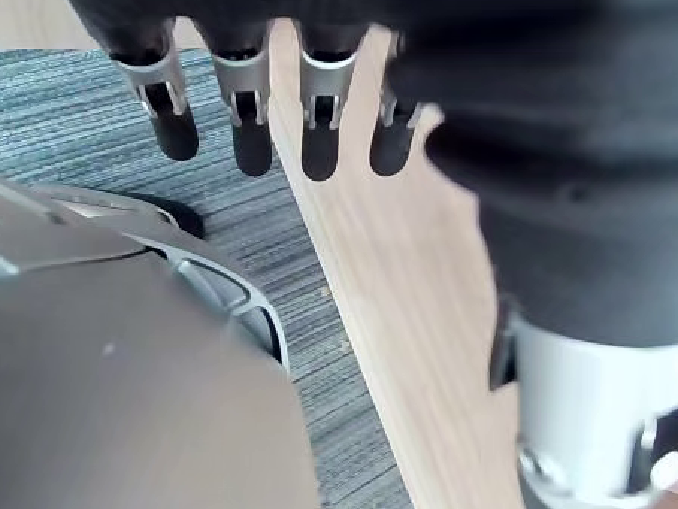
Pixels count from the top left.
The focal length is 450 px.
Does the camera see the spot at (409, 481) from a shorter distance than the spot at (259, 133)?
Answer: no
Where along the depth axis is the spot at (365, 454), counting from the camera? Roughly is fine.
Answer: around 643 millimeters
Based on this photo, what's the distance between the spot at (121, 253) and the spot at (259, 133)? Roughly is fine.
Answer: around 63 millimeters
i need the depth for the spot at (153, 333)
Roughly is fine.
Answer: around 106 millimeters
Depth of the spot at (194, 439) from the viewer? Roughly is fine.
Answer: around 94 millimeters
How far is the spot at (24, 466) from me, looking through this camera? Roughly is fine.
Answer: around 64 millimeters
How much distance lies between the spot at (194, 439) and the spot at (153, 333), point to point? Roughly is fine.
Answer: around 27 millimeters
